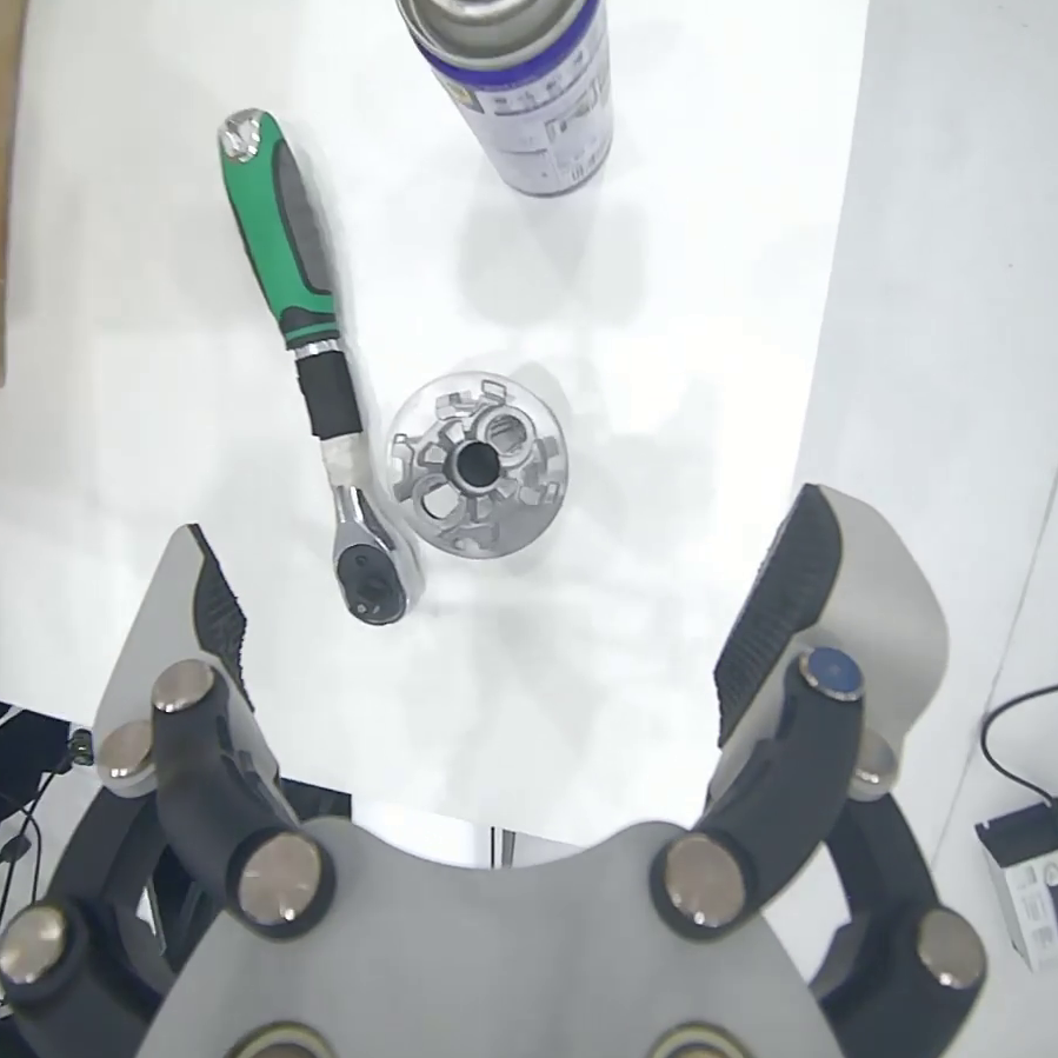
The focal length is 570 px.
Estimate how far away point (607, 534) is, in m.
0.227
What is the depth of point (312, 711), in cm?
27.2
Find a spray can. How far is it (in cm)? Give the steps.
Location: (513, 57)
Endpoints: (406, 26), (605, 14)
Size in the image = sqrt((605 - 406)^2 + (26 - 14)^2) = 199 px
Actual size ≈ 4.3 cm
Depth = focal length * actual size / size in the image = 570 * 4.3 / 199 = 12.3 cm
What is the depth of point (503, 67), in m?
0.118
